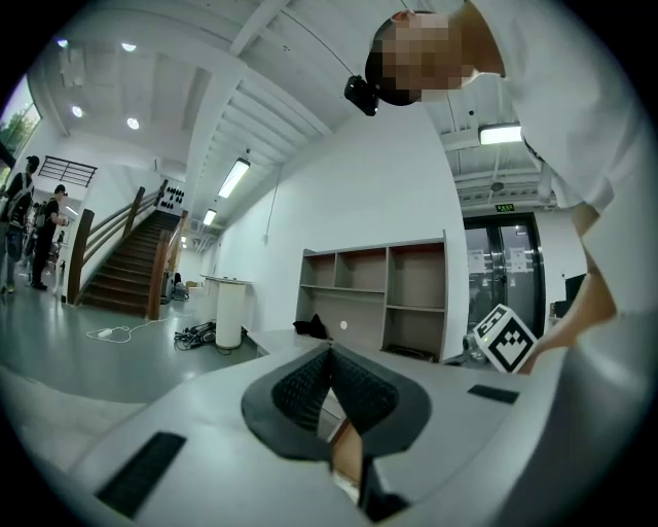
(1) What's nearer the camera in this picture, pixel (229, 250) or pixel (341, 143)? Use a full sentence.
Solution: Measured from the camera, the closer of pixel (229, 250) and pixel (341, 143) is pixel (341, 143).
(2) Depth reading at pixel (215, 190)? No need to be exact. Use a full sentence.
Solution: Measured from the camera, pixel (215, 190) is 2.8 metres away.
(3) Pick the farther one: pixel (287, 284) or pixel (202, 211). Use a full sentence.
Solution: In this photo, of pixel (287, 284) and pixel (202, 211), the more distant one is pixel (202, 211).
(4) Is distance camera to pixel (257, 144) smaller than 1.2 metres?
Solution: no
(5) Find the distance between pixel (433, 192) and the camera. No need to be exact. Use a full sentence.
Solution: From the viewpoint of this photo, pixel (433, 192) is 0.7 metres away.
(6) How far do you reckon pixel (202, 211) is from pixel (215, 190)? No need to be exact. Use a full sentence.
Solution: Going straight from pixel (202, 211) to pixel (215, 190) covers 1.5 metres.
